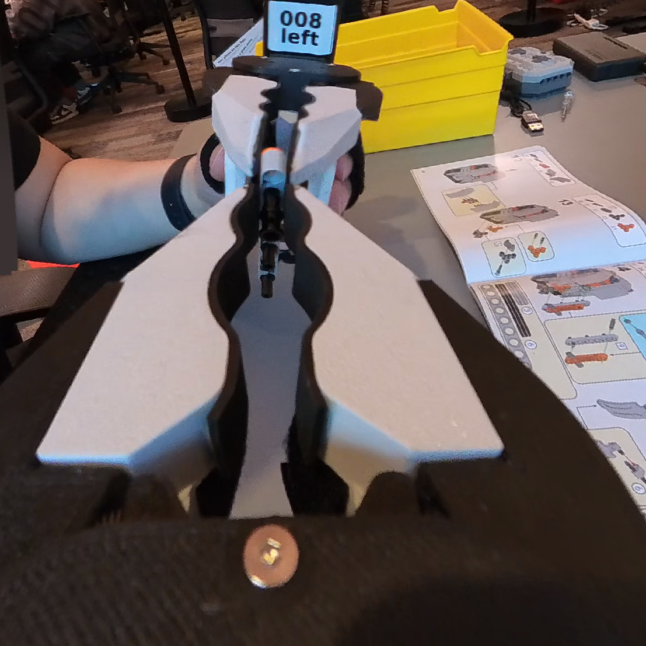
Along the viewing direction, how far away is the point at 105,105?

around 322.5 cm

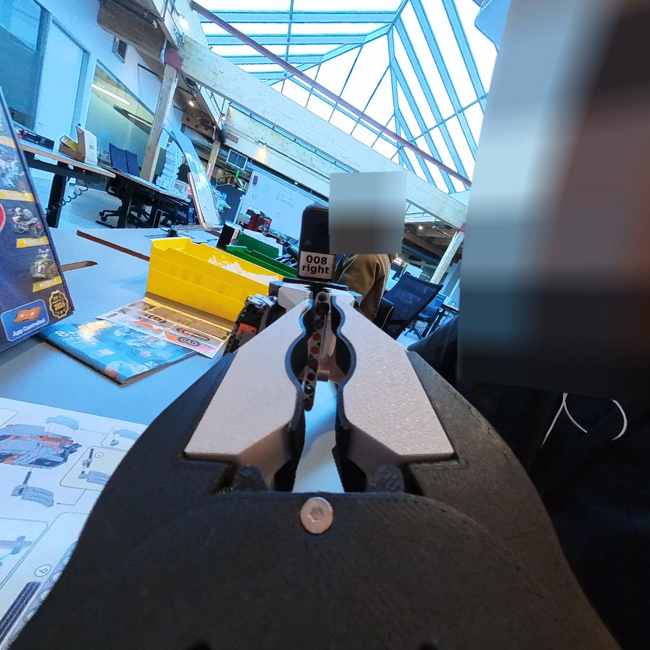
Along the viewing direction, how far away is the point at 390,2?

around 445.5 cm

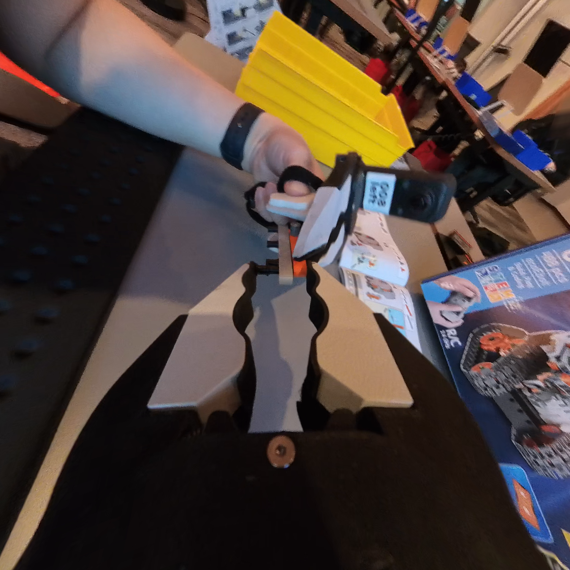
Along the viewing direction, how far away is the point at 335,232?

around 20.3 cm

